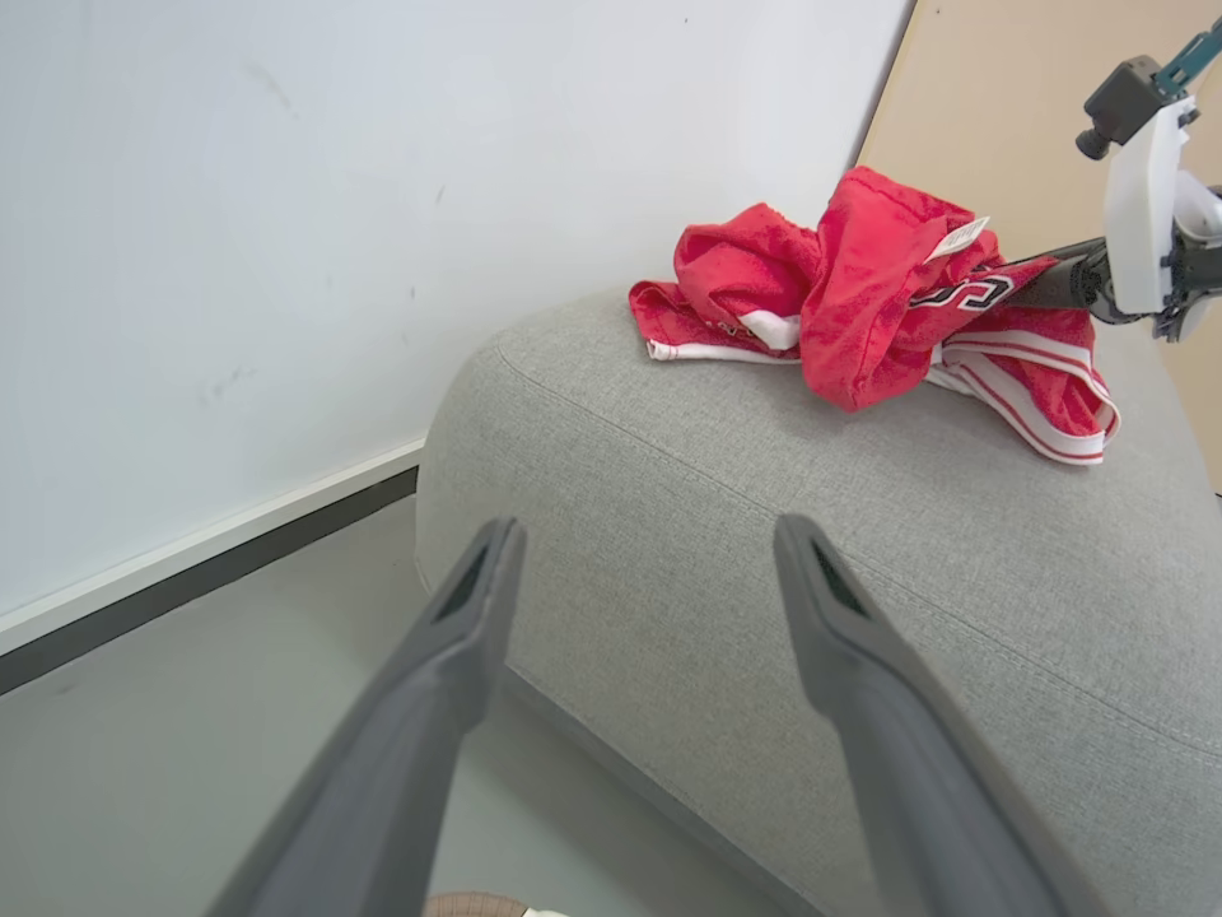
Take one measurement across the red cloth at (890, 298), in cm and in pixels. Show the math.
True size ≈ 25.8 cm
Endpoints: (679, 241), (1091, 353)
Apparent size = √((1091 - 679)² + (353 - 241)²) = 427 px
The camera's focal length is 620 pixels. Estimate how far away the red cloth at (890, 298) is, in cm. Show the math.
Depth = focal length · true size / apparent size = 620 · 25.8 / 427 = 37.5 cm
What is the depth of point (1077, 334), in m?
0.364
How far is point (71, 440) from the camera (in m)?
0.430
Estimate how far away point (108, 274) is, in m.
0.402
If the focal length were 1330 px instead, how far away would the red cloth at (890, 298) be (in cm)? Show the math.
Depth = focal length · true size / apparent size = 1330 · 25.8 / 427 = 80.4 cm
